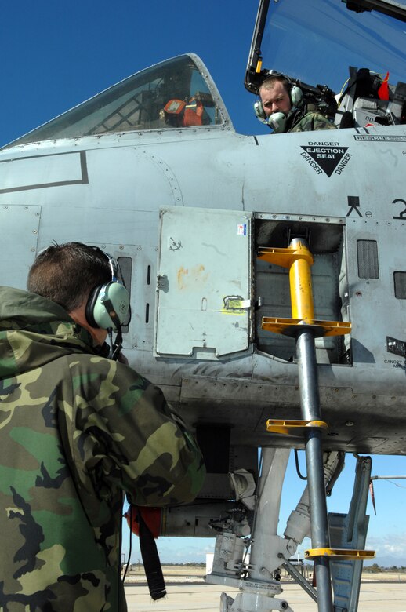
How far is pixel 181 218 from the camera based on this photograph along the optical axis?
4262 mm

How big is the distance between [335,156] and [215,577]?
10.9ft

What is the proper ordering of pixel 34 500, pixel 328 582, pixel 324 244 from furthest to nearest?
1. pixel 324 244
2. pixel 328 582
3. pixel 34 500

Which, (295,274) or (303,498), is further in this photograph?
(303,498)

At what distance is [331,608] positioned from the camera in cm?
325

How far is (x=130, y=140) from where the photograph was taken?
15.6 ft

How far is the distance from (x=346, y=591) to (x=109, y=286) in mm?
3583

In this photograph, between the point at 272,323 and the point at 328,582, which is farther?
the point at 272,323

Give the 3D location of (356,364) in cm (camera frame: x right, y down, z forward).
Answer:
(104, 40, 412)

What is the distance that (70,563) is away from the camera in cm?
159

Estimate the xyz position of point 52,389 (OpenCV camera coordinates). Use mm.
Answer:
(-424, 236, 1713)

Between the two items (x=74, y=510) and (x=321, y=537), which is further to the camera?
(x=321, y=537)

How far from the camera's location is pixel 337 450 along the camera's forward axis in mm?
5336

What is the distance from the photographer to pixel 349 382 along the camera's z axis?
409 centimetres

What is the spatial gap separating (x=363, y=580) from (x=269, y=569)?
1848 inches

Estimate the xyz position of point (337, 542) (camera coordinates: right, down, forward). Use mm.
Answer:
(1087, 1911, 4898)

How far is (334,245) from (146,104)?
6.52 ft

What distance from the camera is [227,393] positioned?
403 cm

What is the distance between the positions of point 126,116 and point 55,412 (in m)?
3.79

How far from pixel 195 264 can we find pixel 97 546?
8.79 ft

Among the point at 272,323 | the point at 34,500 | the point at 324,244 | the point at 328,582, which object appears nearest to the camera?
the point at 34,500

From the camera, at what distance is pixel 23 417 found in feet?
5.58

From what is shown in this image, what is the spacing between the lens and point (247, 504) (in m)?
4.83
